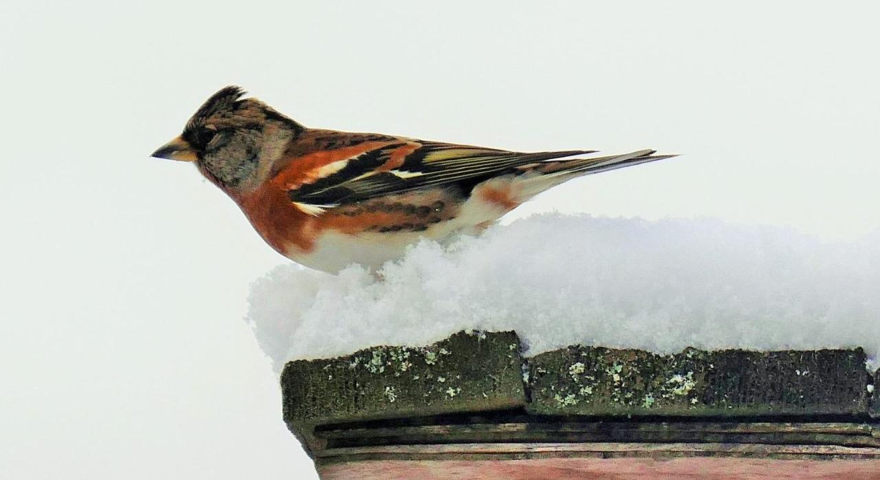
Of the bird at (x=363, y=181) and the rough textured stone at (x=698, y=383), the bigger one in real life is the bird.
Between the rough textured stone at (x=698, y=383) and the bird at (x=363, y=181), the distance is one hundred twenty-eight millimetres.
Of the rough textured stone at (x=698, y=383) and the bird at (x=363, y=181), the one with the larger depth is the bird.
